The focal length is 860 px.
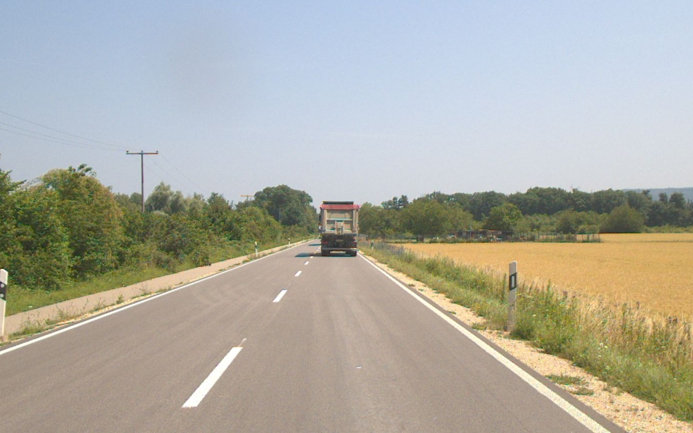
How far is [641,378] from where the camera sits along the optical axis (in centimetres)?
930

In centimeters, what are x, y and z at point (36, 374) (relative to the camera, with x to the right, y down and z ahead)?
(-361, 176, 1000)

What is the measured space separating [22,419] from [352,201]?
196 ft

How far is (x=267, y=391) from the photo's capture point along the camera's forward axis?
844cm

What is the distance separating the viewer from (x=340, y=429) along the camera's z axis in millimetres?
6738

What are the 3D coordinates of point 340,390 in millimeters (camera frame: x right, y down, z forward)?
(-64, 1643, 8497)

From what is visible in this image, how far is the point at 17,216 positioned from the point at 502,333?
19.4 m

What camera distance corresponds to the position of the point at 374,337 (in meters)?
13.0

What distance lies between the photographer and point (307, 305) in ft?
61.3

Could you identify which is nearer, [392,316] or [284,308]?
[392,316]

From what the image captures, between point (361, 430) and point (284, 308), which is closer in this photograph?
point (361, 430)

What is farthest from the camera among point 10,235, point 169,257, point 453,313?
point 169,257

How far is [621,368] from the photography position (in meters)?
9.82

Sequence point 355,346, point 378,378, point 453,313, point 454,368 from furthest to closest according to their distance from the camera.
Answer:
point 453,313
point 355,346
point 454,368
point 378,378

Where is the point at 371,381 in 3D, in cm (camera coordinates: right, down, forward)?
(26, 167, 911)

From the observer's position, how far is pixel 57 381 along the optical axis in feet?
30.8

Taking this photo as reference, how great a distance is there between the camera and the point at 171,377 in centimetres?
939

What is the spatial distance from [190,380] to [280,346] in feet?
8.81

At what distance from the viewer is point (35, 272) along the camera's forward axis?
87.9ft

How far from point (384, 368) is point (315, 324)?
16.0 ft

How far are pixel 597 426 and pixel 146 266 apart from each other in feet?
114

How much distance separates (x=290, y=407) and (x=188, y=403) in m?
0.93

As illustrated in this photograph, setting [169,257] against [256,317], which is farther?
[169,257]
